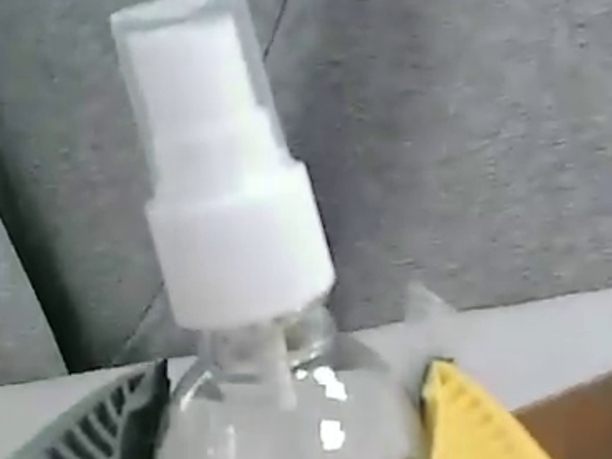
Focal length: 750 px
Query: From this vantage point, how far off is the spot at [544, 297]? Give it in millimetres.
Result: 295 millimetres
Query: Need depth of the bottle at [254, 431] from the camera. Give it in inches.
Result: 4.1 inches
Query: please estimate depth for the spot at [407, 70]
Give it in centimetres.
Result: 26.7 centimetres
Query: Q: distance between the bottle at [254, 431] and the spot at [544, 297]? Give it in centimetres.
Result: 21.4 centimetres
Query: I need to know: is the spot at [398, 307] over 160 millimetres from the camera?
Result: yes
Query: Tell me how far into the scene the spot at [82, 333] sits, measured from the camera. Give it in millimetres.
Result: 315 millimetres
